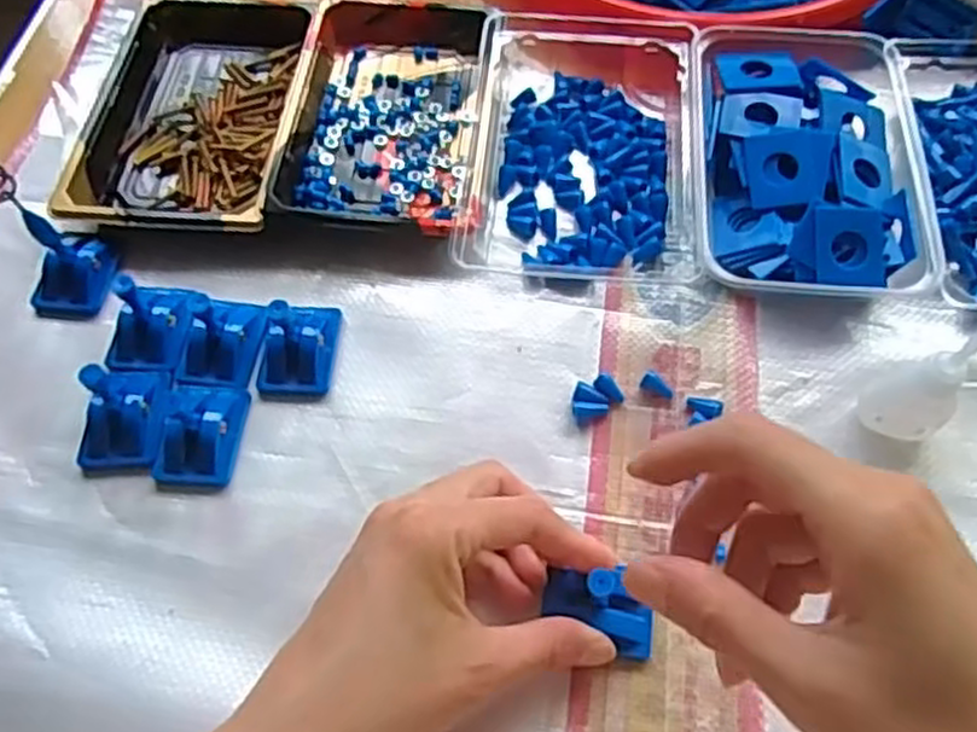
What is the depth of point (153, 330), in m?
0.396
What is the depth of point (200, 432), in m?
0.375
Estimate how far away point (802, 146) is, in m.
0.437
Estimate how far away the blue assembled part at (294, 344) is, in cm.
39.9
